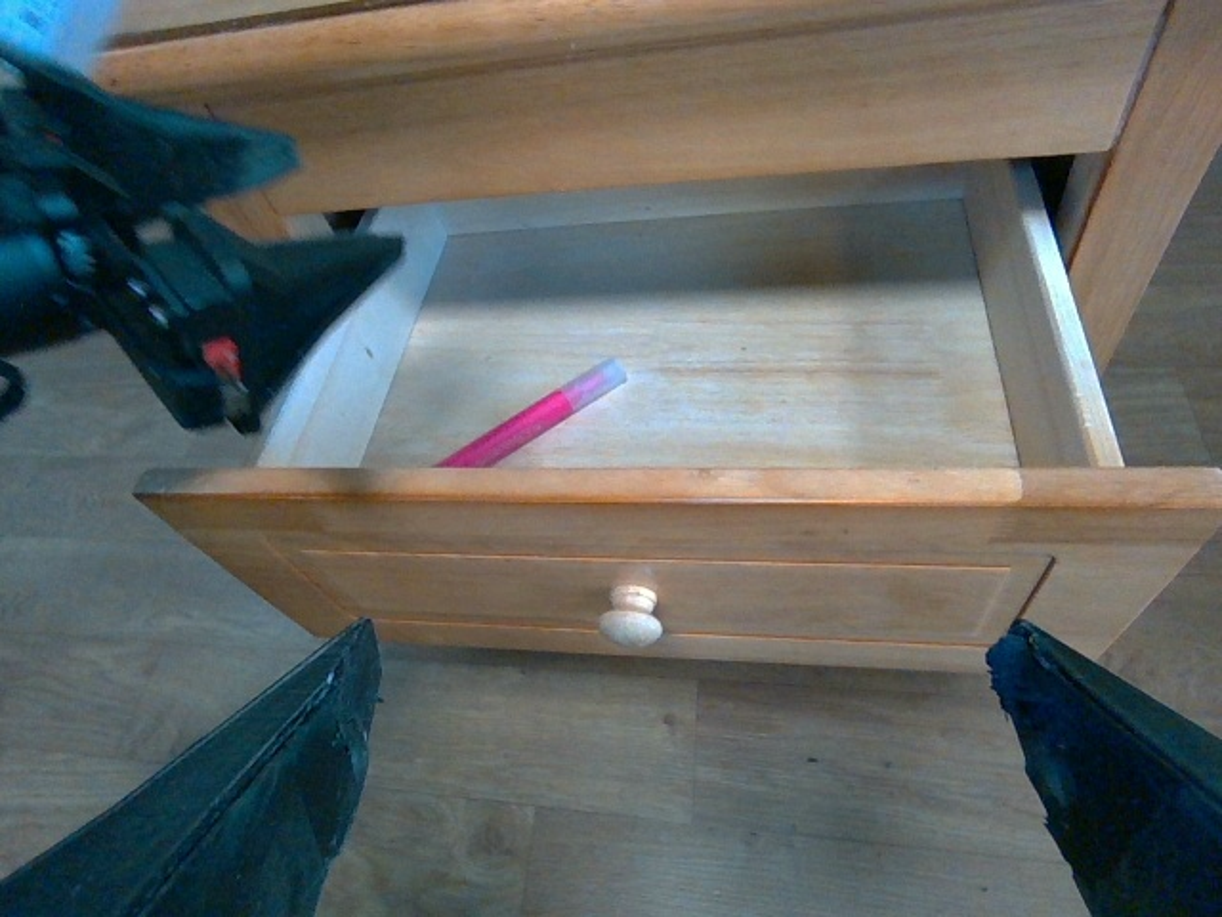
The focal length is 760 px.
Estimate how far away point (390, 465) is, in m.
0.412
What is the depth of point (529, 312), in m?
0.462
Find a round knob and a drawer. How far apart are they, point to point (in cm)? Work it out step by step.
Round knob: at (631, 625), depth ~ 29.3 cm
Drawer: at (787, 363), depth ~ 40.6 cm
Difference across the image ~ 14.5 cm
Depth difference = 40.6 - 29.3 = 11.3 cm
Total distance = sqrt(difference across the image**2 + depth difference**2) = sqrt(14.5**2 + 11.3**2) = 18.4 cm
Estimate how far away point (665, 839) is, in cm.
55.3
